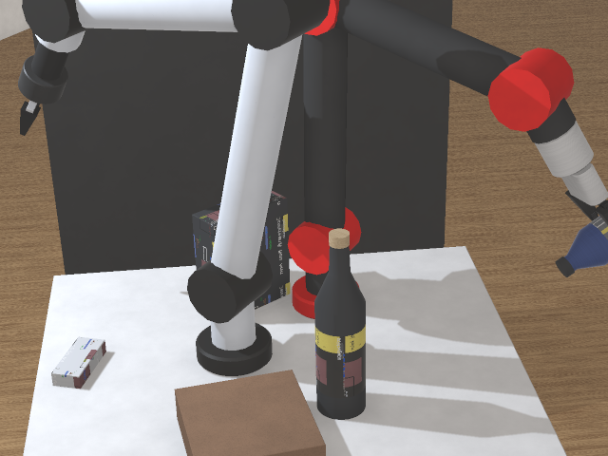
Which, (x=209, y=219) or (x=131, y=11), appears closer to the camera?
(x=131, y=11)

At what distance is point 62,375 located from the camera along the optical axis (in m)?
1.874

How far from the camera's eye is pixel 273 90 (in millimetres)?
1650

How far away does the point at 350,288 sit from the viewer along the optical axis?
1705 millimetres

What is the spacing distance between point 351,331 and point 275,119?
0.328 m

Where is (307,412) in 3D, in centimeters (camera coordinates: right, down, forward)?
(0.5, 27.0, 171.3)

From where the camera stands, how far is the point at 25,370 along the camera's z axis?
3096 mm

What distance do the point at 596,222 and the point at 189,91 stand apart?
0.911m

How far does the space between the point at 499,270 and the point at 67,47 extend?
1.981m

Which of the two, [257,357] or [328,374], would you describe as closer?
[328,374]

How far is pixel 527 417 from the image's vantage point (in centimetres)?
178.3

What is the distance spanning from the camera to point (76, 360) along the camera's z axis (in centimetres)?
190.7

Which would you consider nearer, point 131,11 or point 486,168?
point 131,11

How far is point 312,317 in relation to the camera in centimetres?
204.4

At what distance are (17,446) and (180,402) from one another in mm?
1209

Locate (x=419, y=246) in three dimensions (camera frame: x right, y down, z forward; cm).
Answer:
(24.9, 4.0, 252.8)

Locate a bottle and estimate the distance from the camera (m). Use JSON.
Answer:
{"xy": [586, 249], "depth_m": 1.729}

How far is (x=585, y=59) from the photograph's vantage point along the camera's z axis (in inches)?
202.99
